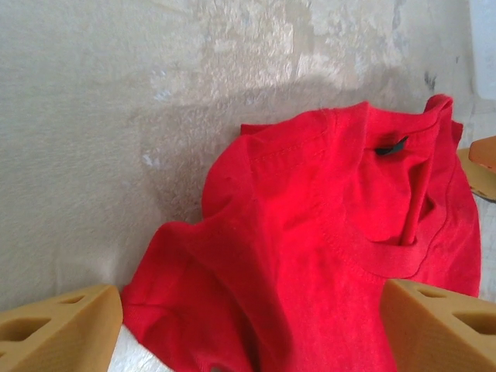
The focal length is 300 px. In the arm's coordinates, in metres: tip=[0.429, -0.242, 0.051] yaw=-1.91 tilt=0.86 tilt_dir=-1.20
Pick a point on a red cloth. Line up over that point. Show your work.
Red cloth: at (267, 286)
Going straight down, the gripper lands at: (246, 293)
Offset right in the image ~ 0.006 m
Offset up in the image ~ 0.002 m
Image right, in the arm's axes = (cos(yaw), sin(yaw)) = (cos(-1.91), sin(-1.91)) = (-0.333, -0.943)
Image up, in the arm's axes = (-sin(yaw), cos(yaw)) = (0.943, -0.333)
Move = offset right * image right + offset up * image up = 0.006 * (-0.333, -0.943) + 0.002 * (0.943, -0.333) = (0.000, -0.006) m
Target = tip + move = (0.429, -0.242) + (0.000, -0.006) = (0.429, -0.248) m
Length of the move = sqrt(0.000**2 + (-0.006)**2) = 0.006 m
Lined up already (within 0.02 m)? 0.006 < 0.02, so yes
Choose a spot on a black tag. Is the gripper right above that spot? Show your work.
Black tag: at (383, 150)
Going straight down, the gripper lands at: (246, 293)
Offset right in the image ~ 0.124 m
Offset up in the image ~ 0.062 m
Image right, in the arm's axes = (cos(yaw), sin(yaw)) = (cos(-1.91), sin(-1.91)) = (-0.333, -0.943)
Image up, in the arm's axes = (-sin(yaw), cos(yaw)) = (0.943, -0.333)
Move = offset right * image right + offset up * image up = 0.124 * (-0.333, -0.943) + 0.062 * (0.943, -0.333) = (0.017, -0.138) m
Target = tip + move = (0.429, -0.242) + (0.017, -0.138) = (0.446, -0.380) m
Length of the move = sqrt(0.017**2 + (-0.138)**2) = 0.139 m
Lined up (within 0.02 m)? 0.139 >= 0.02, so no
